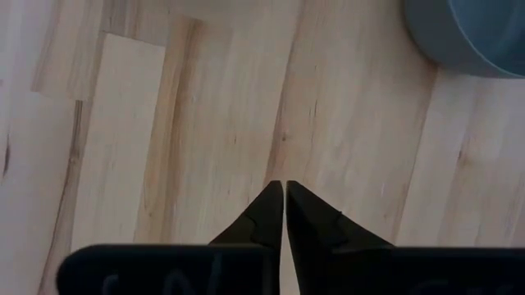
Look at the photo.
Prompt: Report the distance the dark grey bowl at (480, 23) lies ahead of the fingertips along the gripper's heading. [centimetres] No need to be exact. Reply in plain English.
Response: Looking down the gripper's axis, the fingertips are behind the dark grey bowl at (480, 23) by 17 cm.

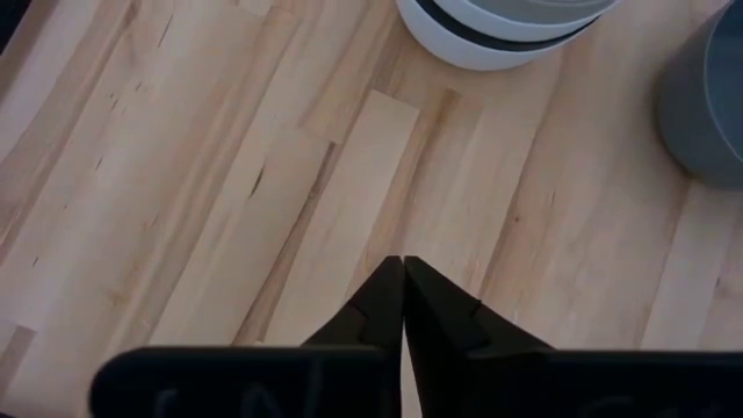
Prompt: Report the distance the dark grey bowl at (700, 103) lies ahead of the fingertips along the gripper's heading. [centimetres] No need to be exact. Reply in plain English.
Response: Looking down the gripper's axis, the fingertips are behind the dark grey bowl at (700, 103) by 17 cm.

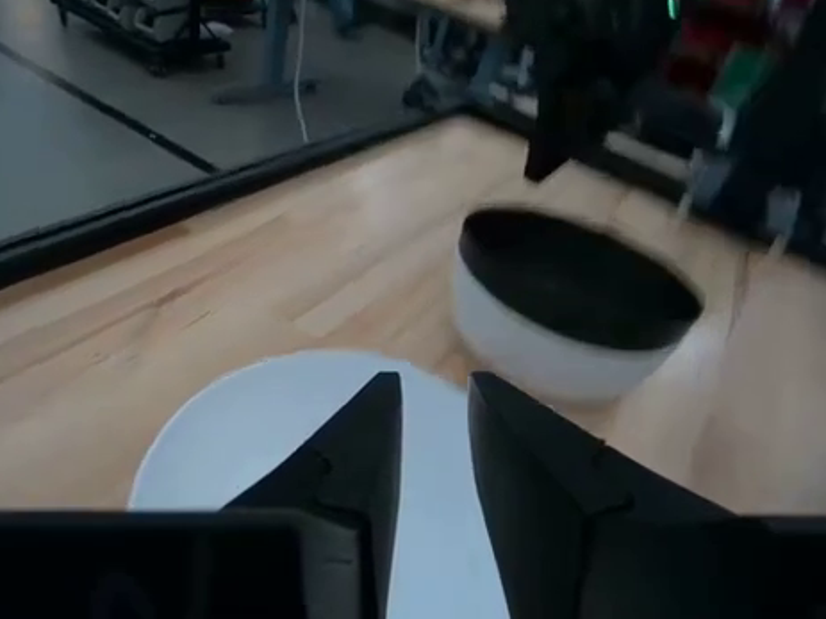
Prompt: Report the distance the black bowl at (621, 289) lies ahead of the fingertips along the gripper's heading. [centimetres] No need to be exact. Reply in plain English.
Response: Looking down the gripper's axis, the fingertips are behind the black bowl at (621, 289) by 29 cm.

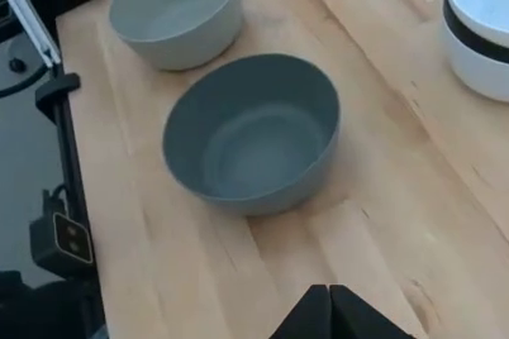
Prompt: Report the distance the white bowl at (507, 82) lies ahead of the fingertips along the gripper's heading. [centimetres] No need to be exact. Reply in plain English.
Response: Looking down the gripper's axis, the fingertips are behind the white bowl at (507, 82) by 27 cm.

